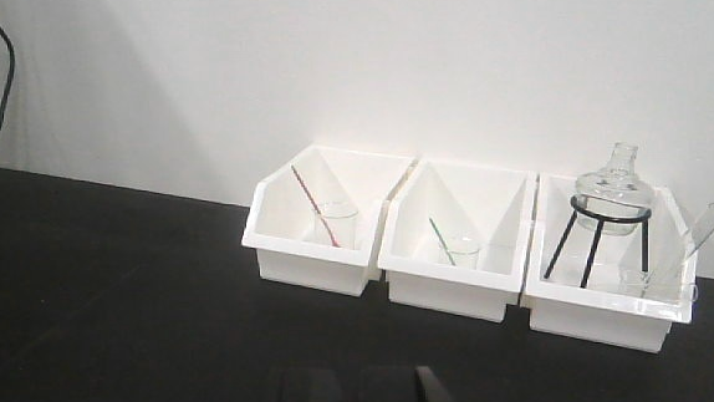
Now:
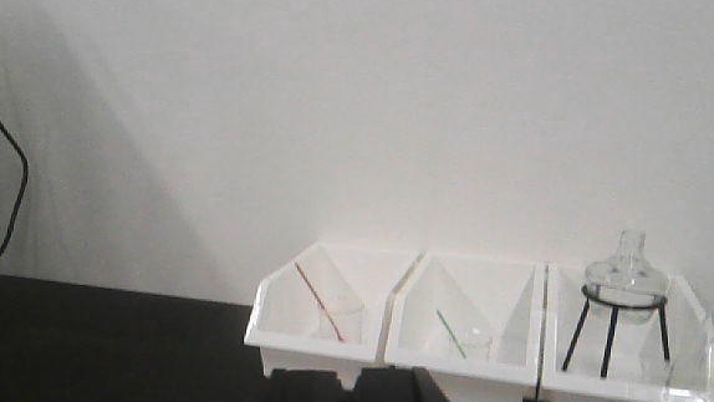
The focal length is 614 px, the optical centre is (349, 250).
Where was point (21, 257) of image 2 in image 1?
[13, 148]
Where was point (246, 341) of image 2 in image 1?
[244, 243]
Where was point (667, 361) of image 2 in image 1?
[645, 272]
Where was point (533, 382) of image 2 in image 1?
[516, 290]
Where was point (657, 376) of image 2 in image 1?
[634, 286]
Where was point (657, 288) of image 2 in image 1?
[644, 201]
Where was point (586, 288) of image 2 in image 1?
[575, 199]
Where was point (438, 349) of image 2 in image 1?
[429, 255]
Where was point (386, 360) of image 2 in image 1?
[379, 266]
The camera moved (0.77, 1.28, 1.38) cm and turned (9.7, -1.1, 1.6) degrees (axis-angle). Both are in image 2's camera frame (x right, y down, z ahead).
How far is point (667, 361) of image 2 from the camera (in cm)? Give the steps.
Match in image 1: (645, 272)
Lens distortion: small
Without the rotation = (645, 272) rotated by (-9.7, 1.1, -1.6) degrees = (668, 370)
Disparity in y = 370 - 361 = 9 px, too small to triangulate
Depth ~ 64.3 cm
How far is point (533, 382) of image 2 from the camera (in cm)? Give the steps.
Match in image 1: (516, 290)
Lens distortion: small
Without the rotation = (516, 290) rotated by (-9.7, 1.1, -1.6) degrees = (536, 392)
Disparity in y = 392 - 382 = 10 px
Pixels from centre = 392 - 250 = 142 px
Depth = (focal length * move down - pixels from centre * move ahead) / disparity = (614 * 1.28 - 142 * 1.38) / 10 = (785.92 - 195.96) / 10 = 589.96 / 10 = 59.0 cm
